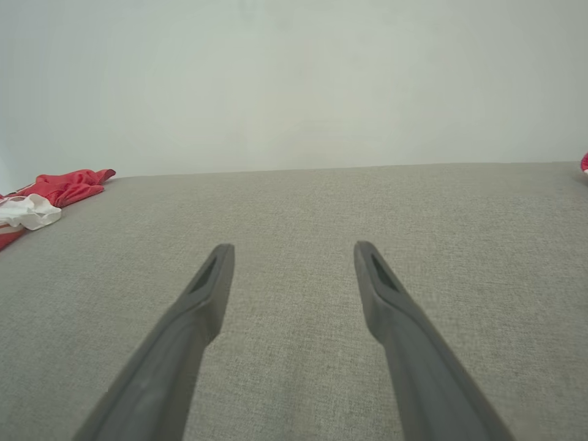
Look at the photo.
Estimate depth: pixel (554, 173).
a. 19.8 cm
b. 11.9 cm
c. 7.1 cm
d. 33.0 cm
d.

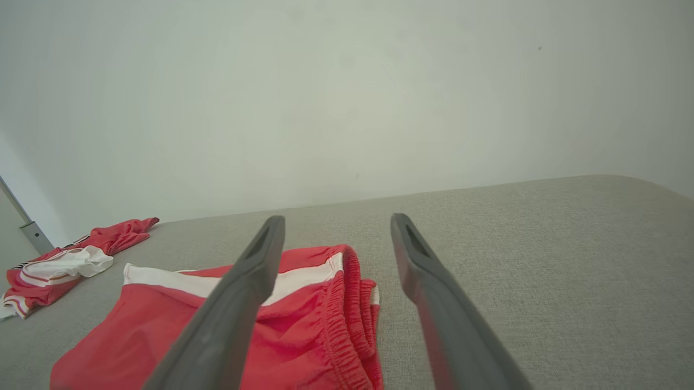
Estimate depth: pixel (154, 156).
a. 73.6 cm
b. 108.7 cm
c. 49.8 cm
a.

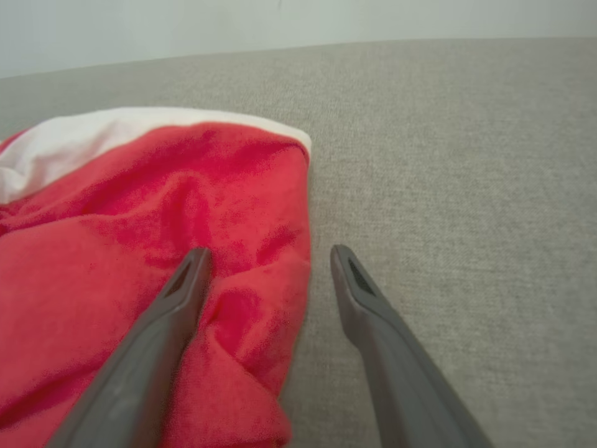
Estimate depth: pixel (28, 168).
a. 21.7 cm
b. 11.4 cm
b.

